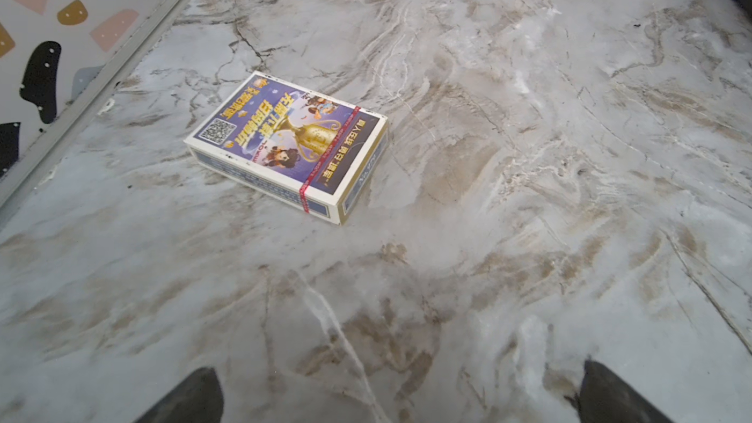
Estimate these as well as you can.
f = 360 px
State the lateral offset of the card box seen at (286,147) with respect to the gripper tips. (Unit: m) 0.056 m to the left
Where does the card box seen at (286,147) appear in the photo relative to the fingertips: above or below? above
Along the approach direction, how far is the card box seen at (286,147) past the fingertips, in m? 0.106 m
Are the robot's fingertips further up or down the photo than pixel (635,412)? up
